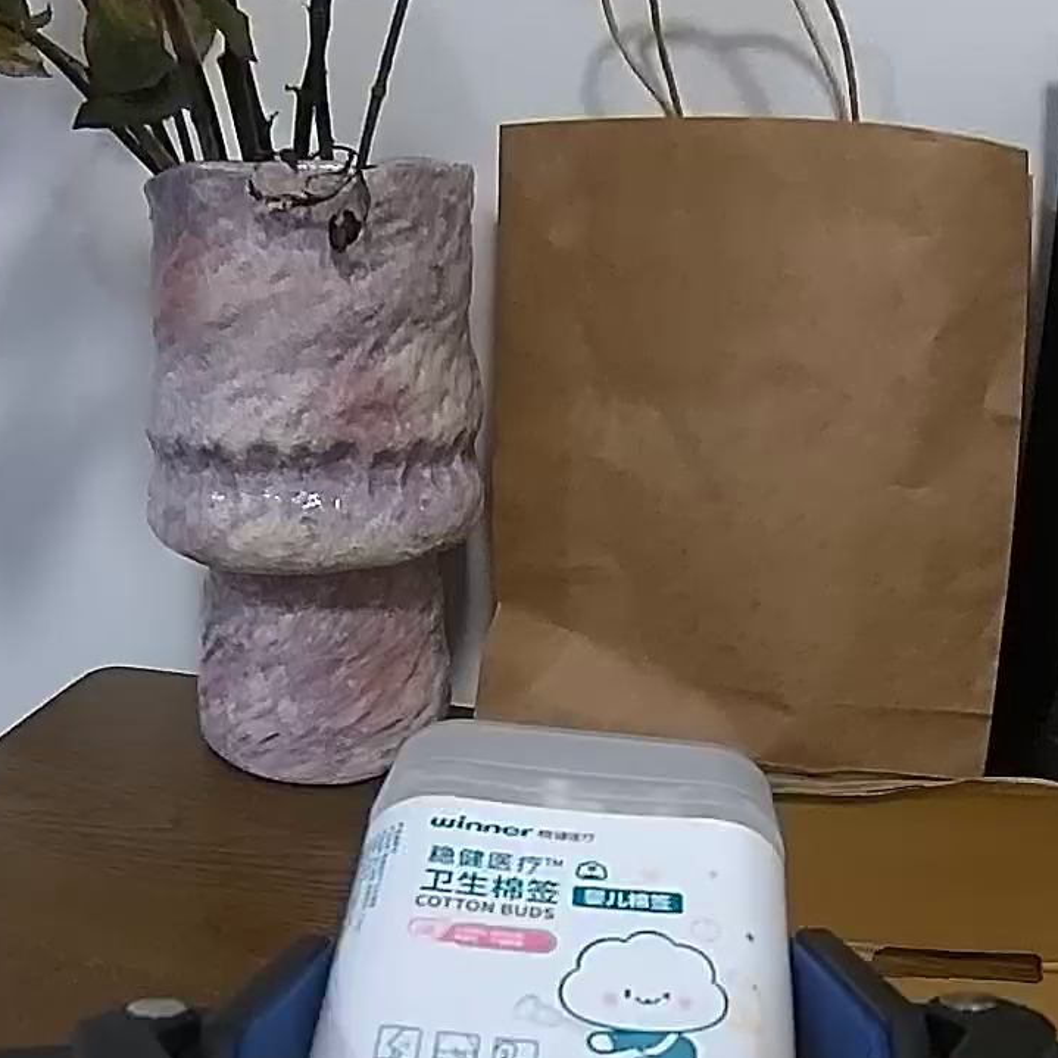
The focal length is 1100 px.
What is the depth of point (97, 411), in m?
0.529
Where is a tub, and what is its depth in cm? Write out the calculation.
Position in the image: (559, 954)
Edges: (326, 997), (792, 992)
Size in pixels = sqrt((792 - 326)^2 + (997 - 992)^2) = 466 px
Actual size ≈ 5.1 cm
Distance from the camera = focal length * actual size / size in pixels = 1100 * 5.1 / 466 = 12.0 cm
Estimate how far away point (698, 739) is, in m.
0.434
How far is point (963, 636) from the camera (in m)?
0.404
